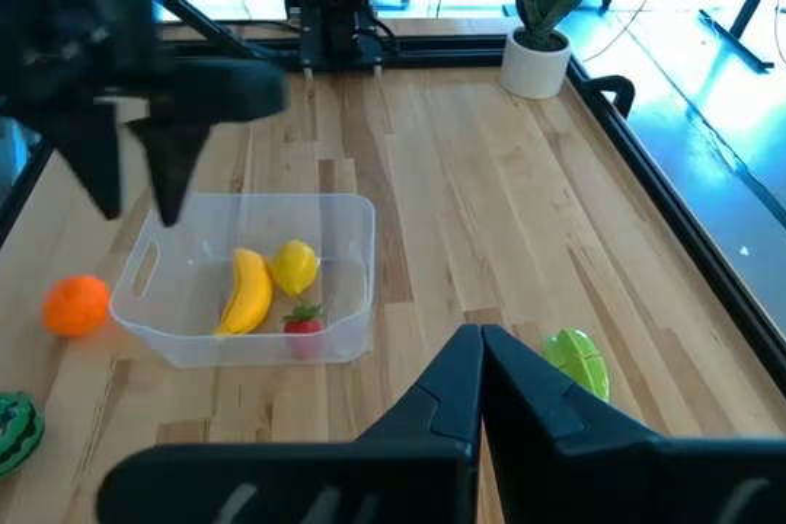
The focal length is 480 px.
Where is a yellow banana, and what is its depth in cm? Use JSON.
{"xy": [251, 296], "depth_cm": 41.9}
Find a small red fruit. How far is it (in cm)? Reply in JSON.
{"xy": [303, 322], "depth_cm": 42.5}
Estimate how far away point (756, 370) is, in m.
0.448
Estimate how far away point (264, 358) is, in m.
0.402
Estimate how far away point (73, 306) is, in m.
0.399
